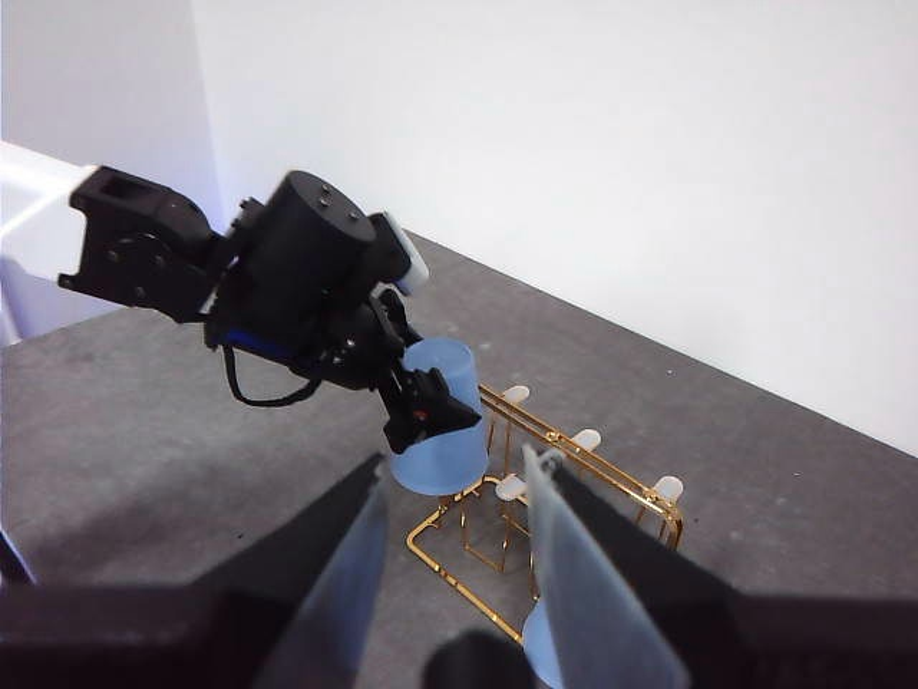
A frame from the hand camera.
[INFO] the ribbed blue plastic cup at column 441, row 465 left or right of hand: left
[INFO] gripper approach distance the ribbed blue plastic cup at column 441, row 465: 31.0 cm
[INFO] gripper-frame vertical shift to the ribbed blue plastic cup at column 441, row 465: 19.4 cm down
